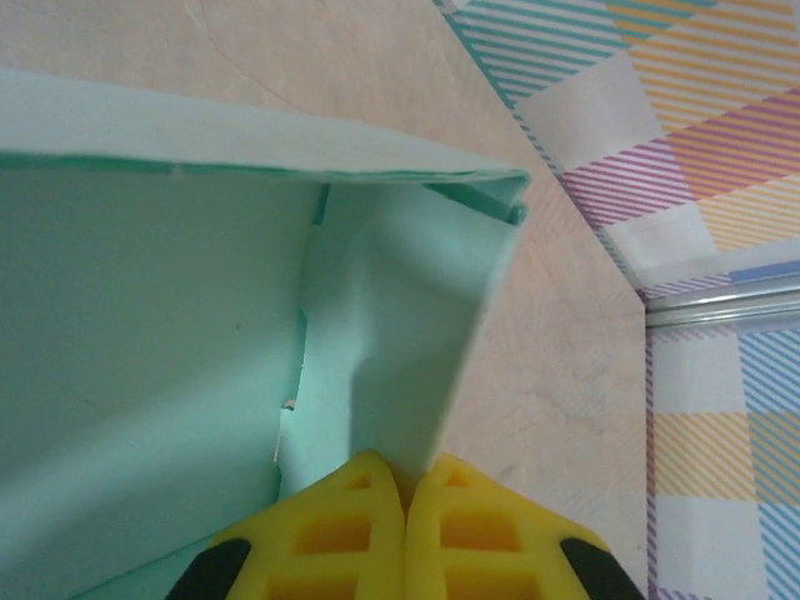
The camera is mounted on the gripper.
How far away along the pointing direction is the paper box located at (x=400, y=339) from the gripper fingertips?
1.2cm
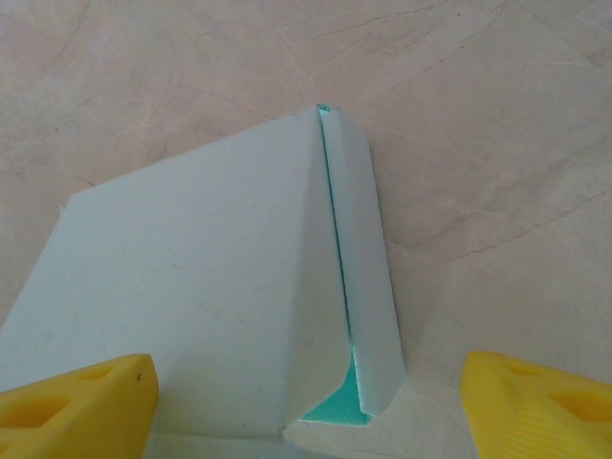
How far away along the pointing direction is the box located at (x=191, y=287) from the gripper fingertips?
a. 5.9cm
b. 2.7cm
b
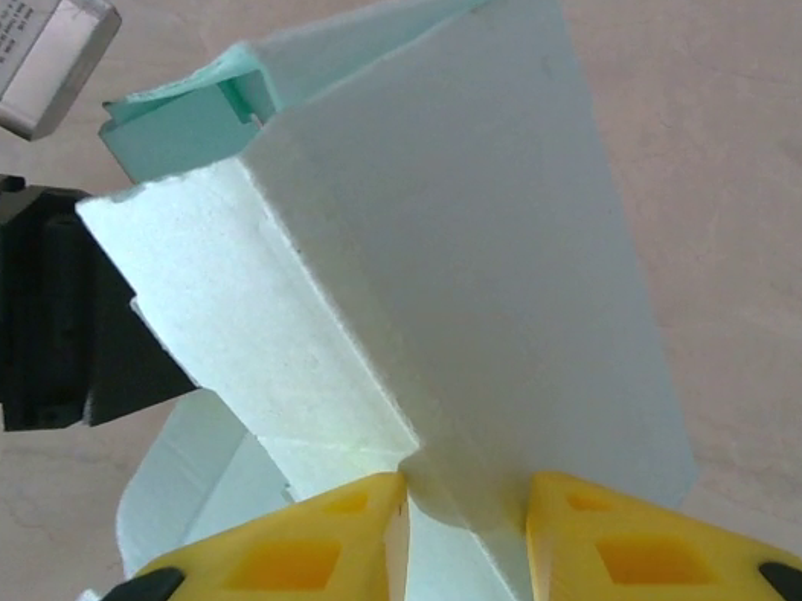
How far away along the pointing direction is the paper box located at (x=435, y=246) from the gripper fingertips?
1.0cm
